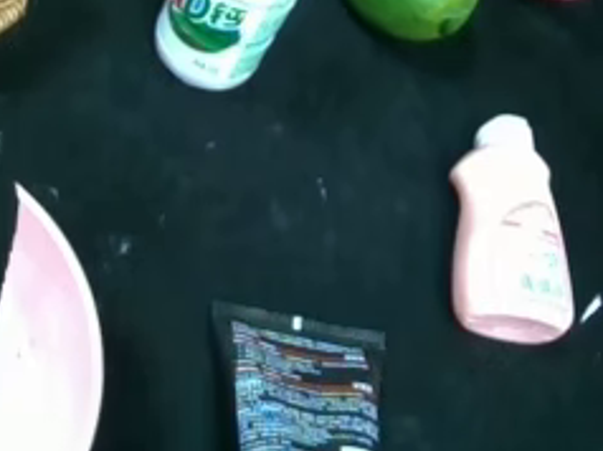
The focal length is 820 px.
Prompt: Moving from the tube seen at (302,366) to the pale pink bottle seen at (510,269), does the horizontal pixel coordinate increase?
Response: yes

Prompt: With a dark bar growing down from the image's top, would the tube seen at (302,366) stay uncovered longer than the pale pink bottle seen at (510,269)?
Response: yes

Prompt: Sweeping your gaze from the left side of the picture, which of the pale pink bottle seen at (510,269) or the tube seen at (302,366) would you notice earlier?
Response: the tube

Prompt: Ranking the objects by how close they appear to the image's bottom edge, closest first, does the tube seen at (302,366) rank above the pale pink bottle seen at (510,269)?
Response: yes

